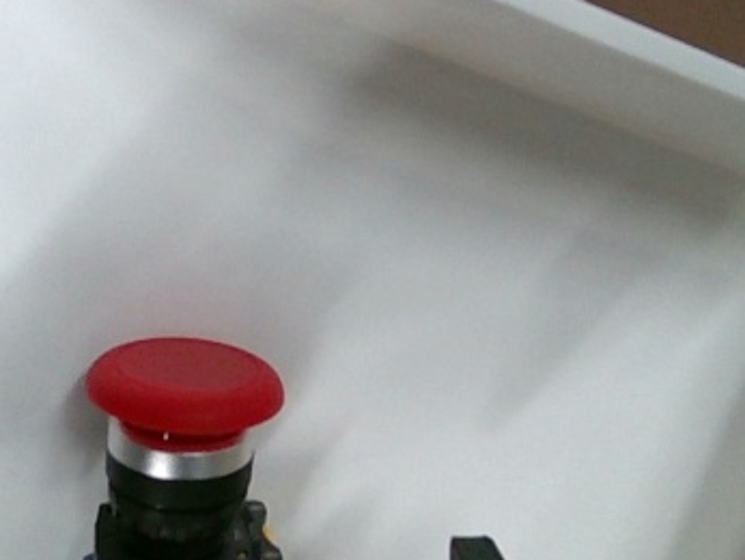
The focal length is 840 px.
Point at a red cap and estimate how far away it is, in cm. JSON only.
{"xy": [184, 393], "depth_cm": 15.5}
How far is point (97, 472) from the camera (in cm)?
18.0
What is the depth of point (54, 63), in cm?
15.9
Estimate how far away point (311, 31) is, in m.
0.169
